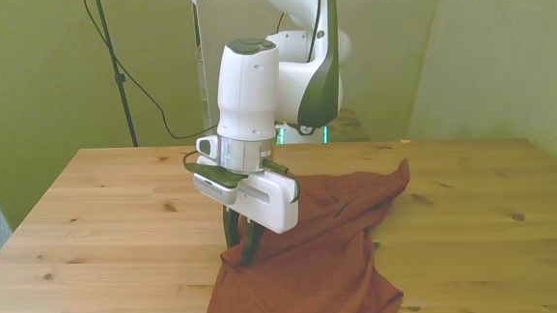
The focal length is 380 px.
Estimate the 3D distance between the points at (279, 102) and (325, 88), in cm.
7.2
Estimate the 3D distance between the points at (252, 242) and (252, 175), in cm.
12.2
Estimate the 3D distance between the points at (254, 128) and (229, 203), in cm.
14.2
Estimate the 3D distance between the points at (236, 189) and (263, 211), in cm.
5.9
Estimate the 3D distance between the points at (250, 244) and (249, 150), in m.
0.164
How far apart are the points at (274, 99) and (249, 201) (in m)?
0.155
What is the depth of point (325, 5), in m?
0.612
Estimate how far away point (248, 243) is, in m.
0.604
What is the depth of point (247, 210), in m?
0.576
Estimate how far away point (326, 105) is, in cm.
56.5
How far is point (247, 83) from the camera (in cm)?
49.9
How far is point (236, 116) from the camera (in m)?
0.519
